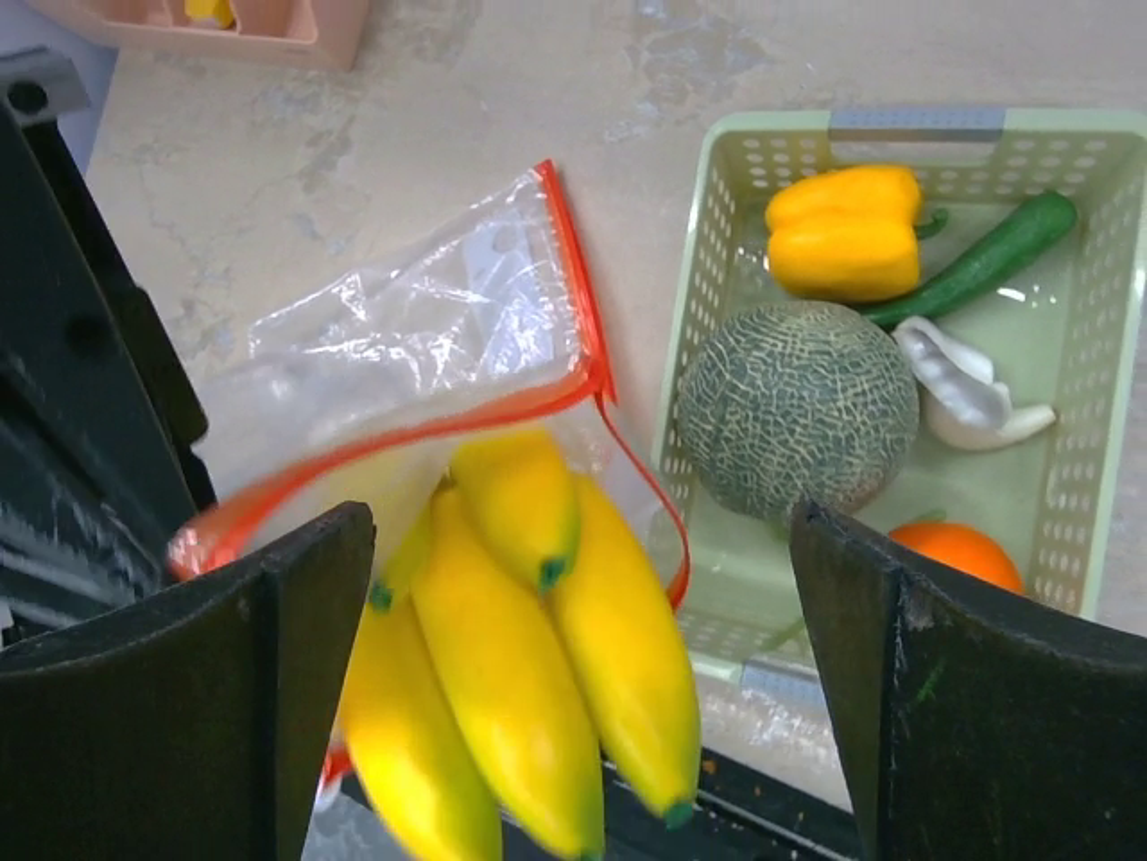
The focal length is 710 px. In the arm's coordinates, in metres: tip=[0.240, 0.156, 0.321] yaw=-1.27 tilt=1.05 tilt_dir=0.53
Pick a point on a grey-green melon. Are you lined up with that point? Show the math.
Grey-green melon: at (798, 404)
Where the gripper would land if lowered straight down: (743, 516)
Gap right in the image: about 0.032 m
Gap up in the image: about 0.049 m
Image right, in the arm's axes = (cos(yaw), sin(yaw)) = (cos(-1.27), sin(-1.27)) = (0.296, -0.955)
Image up, in the arm's axes = (-sin(yaw), cos(yaw)) = (0.955, 0.296)
Move = gap right * image right + gap up * image up = 0.032 * (0.296, -0.955) + 0.049 * (0.955, 0.296) = (0.056, -0.016) m
Goal = tip + move = (0.240, 0.156) + (0.056, -0.016) = (0.296, 0.140) m
Distance to move = sqrt(0.056^2 + (-0.016)^2) = 0.058 m
Lined up (within 0.02 m)? 0.058 >= 0.02, so no
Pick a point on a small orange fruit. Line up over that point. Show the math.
Small orange fruit: at (957, 546)
Where the gripper would land if lowered straight down: (743, 516)
Gap right in the image: about 0.100 m
Gap up in the image: about -0.015 m
Image right, in the arm's axes = (cos(yaw), sin(yaw)) = (cos(-1.27), sin(-1.27)) = (0.296, -0.955)
Image up, in the arm's axes = (-sin(yaw), cos(yaw)) = (0.955, 0.296)
Move = gap right * image right + gap up * image up = 0.100 * (0.296, -0.955) + (-0.015) * (0.955, 0.296) = (0.015, -0.100) m
Goal = tip + move = (0.240, 0.156) + (0.015, -0.100) = (0.255, 0.056) m
Distance to move = sqrt(0.015^2 + (-0.100)^2) = 0.101 m
Lined up before moving (within 0.02 m)? 0.101 >= 0.02, so no
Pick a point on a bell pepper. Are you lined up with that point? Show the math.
Bell pepper: at (843, 225)
Where the gripper would land if lowered straight down: (743, 516)
Gap right in the image: about 0.054 m
Gap up in the image: about 0.151 m
Image right, in the arm's axes = (cos(yaw), sin(yaw)) = (cos(-1.27), sin(-1.27)) = (0.296, -0.955)
Image up, in the arm's axes = (-sin(yaw), cos(yaw)) = (0.955, 0.296)
Move = gap right * image right + gap up * image up = 0.054 * (0.296, -0.955) + 0.151 * (0.955, 0.296) = (0.160, -0.007) m
Goal = tip + move = (0.240, 0.156) + (0.160, -0.007) = (0.400, 0.149) m
Distance to move = sqrt(0.160^2 + (-0.007)^2) = 0.160 m
Lined up (within 0.02 m)? 0.160 >= 0.02, so no
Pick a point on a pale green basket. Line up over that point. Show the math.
Pale green basket: at (1058, 330)
Where the gripper would land if lowered straight down: (743, 516)
Gap right in the image: about 0.163 m
Gap up in the image: about 0.100 m
Image right, in the arm's axes = (cos(yaw), sin(yaw)) = (cos(-1.27), sin(-1.27)) = (0.296, -0.955)
Image up, in the arm's axes = (-sin(yaw), cos(yaw)) = (0.955, 0.296)
Move = gap right * image right + gap up * image up = 0.163 * (0.296, -0.955) + 0.100 * (0.955, 0.296) = (0.144, -0.126) m
Goal = tip + move = (0.240, 0.156) + (0.144, -0.126) = (0.384, 0.030) m
Distance to move = sqrt(0.144^2 + (-0.126)^2) = 0.191 m
Lined up before moving (within 0.02 m)? 0.191 >= 0.02, so no
